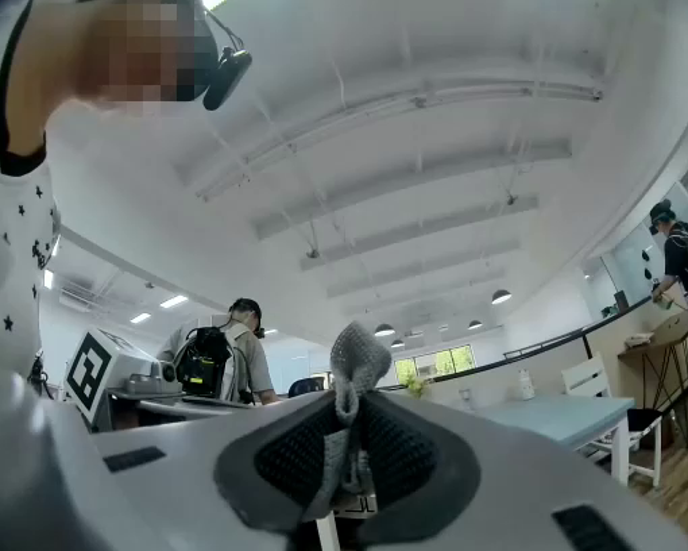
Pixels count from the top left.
<question>i need the depth for the cloth</question>
<answer>0.08 m.</answer>
